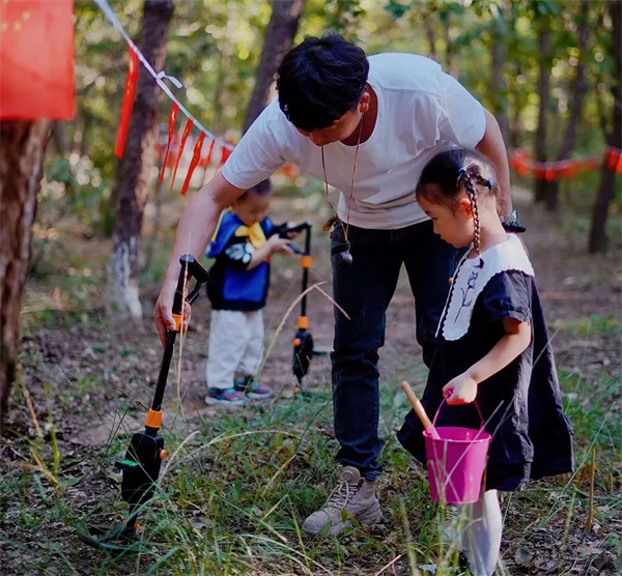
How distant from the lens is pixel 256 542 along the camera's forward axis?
2.67 m

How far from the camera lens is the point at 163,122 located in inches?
520

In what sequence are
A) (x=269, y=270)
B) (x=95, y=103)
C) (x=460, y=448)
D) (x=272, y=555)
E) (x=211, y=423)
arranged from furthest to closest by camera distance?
(x=95, y=103) → (x=269, y=270) → (x=211, y=423) → (x=272, y=555) → (x=460, y=448)

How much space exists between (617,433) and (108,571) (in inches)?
95.0

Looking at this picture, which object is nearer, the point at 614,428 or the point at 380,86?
the point at 380,86

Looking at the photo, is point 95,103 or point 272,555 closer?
point 272,555

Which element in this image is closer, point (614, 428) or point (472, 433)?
point (472, 433)

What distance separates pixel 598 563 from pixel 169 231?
10.6 m

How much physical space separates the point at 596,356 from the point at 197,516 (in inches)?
144

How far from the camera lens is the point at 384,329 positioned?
10.2 ft

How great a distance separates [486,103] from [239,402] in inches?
297

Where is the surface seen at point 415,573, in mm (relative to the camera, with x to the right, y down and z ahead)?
(274, 750, 2195)

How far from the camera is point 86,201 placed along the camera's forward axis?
8.27 meters

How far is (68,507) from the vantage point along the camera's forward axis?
2959mm

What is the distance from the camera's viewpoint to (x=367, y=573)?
2711 millimetres

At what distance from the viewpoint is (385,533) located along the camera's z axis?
3004mm

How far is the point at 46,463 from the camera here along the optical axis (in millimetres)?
3457

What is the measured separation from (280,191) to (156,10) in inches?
634

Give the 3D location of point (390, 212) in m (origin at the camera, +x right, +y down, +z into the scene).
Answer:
(0.28, -0.26, 2.90)

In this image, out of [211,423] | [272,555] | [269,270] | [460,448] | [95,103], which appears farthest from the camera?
[95,103]

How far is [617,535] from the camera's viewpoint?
2.92 meters

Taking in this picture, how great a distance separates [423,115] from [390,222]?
16.3 inches

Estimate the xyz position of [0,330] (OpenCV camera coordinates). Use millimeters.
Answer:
(-1005, 139, 2707)
